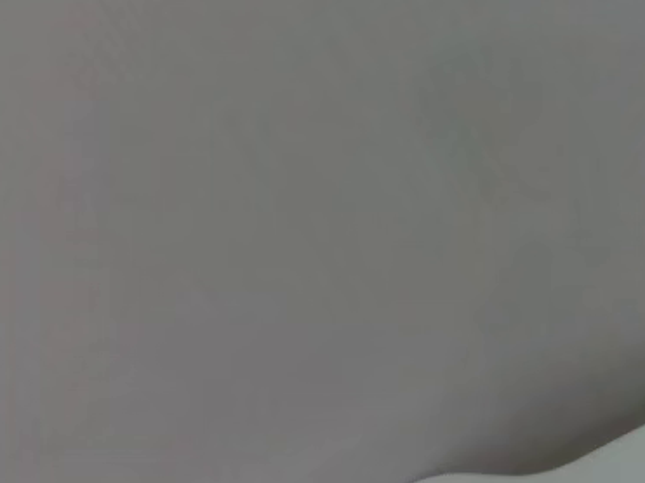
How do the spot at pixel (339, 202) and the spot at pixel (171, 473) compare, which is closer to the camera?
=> the spot at pixel (339, 202)
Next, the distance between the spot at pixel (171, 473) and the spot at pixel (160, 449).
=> 0.6 inches
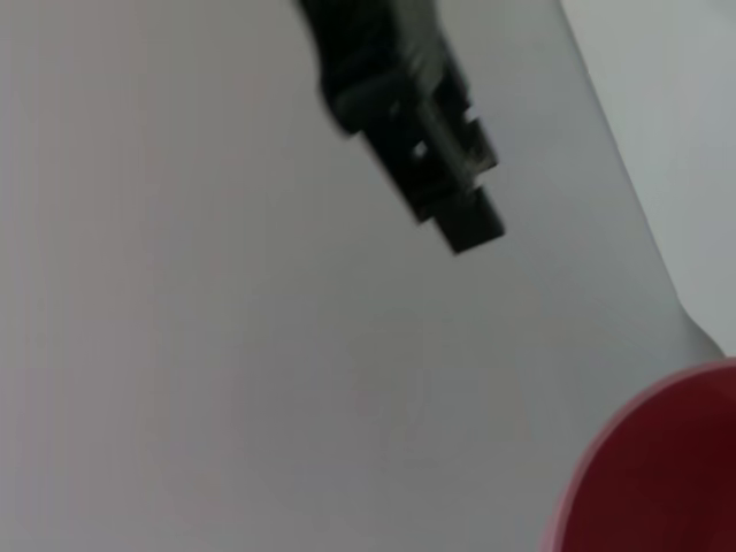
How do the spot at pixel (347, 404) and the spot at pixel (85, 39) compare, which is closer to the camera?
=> the spot at pixel (347, 404)
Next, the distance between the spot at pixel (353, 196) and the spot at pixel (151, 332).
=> 6.9 inches
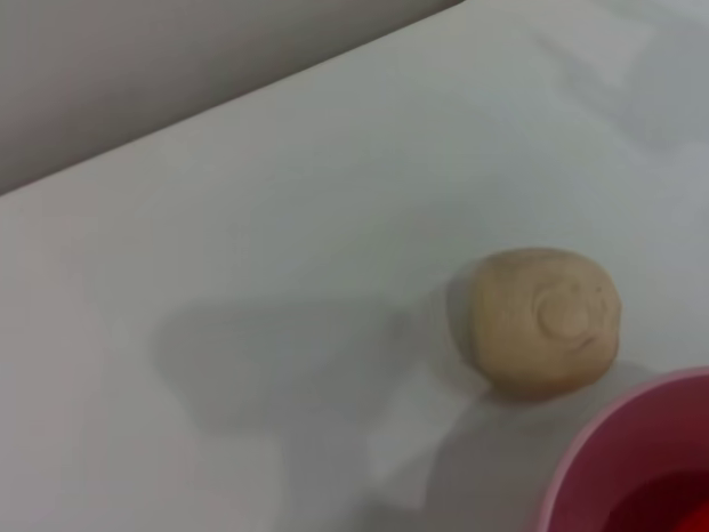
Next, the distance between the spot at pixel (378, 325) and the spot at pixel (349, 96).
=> 4.9 inches
